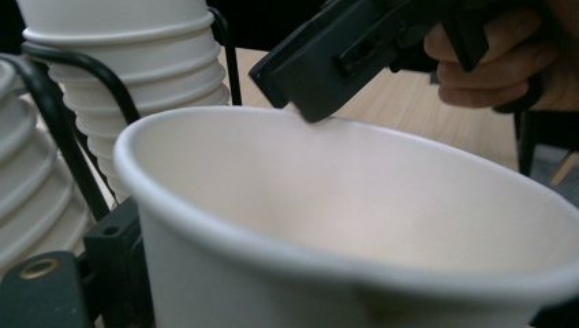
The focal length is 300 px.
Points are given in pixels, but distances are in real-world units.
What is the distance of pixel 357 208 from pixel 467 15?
84 millimetres

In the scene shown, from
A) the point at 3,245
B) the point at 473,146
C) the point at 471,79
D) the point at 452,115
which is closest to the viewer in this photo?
the point at 3,245

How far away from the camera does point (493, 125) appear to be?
315 mm

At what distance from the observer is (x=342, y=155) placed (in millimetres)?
101

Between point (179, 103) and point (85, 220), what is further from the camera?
point (179, 103)

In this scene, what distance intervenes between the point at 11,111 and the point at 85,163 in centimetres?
2.9

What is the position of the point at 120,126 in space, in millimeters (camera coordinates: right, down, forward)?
(-82, -18, 143)

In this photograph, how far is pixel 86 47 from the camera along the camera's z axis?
0.12 metres

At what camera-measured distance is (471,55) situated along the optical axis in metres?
0.12

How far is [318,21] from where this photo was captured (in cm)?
14.4

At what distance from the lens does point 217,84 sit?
0.17 metres

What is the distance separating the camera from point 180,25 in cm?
13.8

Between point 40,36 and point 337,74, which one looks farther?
point 40,36

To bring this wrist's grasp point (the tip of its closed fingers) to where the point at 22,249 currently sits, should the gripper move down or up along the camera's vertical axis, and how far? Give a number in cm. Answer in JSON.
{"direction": "down", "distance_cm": 2.2}

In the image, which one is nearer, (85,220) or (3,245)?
(3,245)

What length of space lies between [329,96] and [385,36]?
2.8cm

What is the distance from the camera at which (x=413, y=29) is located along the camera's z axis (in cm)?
10.1

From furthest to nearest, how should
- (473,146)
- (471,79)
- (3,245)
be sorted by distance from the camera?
1. (473,146)
2. (471,79)
3. (3,245)

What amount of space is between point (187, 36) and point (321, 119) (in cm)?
8.9

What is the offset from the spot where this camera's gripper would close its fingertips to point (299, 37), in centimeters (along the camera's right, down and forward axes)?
(-0.5, -6.7, 2.5)

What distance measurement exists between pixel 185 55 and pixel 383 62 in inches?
3.72

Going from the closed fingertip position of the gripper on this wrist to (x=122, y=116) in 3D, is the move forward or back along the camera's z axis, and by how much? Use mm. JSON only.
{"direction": "forward", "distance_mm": 27}

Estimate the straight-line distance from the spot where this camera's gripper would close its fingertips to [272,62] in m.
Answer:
0.06

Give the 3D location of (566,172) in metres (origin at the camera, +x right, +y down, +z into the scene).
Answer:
(1.438, 0.045, 1.532)

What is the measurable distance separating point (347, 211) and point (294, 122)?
35 mm

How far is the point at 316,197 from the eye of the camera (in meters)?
0.10

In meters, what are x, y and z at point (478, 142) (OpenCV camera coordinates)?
(0.185, -0.021, 0.288)
